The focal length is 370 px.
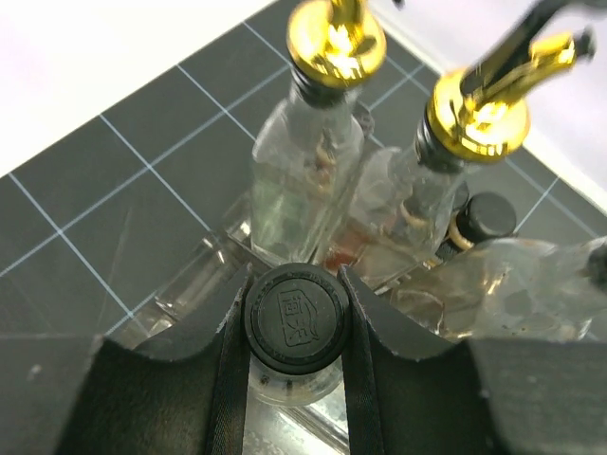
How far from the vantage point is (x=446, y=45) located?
51.2 cm

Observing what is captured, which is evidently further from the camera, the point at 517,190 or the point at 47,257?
the point at 517,190

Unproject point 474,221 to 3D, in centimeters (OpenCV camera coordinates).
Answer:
(13.4, -0.6, 29.2)

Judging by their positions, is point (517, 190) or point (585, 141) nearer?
point (517, 190)

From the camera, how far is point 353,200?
192 millimetres

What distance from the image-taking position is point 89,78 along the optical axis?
399 millimetres

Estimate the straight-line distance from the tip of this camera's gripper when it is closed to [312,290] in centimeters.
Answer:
4.3

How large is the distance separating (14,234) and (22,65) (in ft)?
0.637

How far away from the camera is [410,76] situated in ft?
1.534

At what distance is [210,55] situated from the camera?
0.440 meters

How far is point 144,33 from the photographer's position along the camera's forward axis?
1.414ft

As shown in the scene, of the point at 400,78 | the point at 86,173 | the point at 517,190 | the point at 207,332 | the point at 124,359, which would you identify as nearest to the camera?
the point at 124,359

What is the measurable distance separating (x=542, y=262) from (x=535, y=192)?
12.66 inches

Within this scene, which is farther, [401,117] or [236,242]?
[401,117]

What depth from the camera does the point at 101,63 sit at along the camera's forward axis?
0.416 meters

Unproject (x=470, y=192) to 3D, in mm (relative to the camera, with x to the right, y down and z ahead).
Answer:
(190, -42, 422)

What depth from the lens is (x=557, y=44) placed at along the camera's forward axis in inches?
3.93

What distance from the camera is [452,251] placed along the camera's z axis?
13.16 inches

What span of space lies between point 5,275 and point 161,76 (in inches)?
10.18

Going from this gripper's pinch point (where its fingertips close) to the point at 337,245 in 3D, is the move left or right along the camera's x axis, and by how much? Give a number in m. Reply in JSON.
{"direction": "right", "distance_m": 0.023}

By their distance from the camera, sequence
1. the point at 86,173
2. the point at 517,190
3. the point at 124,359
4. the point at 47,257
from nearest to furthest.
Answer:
the point at 124,359, the point at 47,257, the point at 86,173, the point at 517,190

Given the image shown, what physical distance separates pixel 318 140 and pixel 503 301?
117 millimetres

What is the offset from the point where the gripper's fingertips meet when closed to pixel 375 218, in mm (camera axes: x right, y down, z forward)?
(38, -24, 35)

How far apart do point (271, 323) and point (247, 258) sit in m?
0.277

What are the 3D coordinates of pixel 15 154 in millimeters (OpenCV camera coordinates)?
(-288, -75, 367)

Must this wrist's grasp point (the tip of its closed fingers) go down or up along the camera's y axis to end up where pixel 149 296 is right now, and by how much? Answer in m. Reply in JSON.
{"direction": "down", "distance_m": 0.044}

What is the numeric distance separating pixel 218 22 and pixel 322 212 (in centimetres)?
36.1
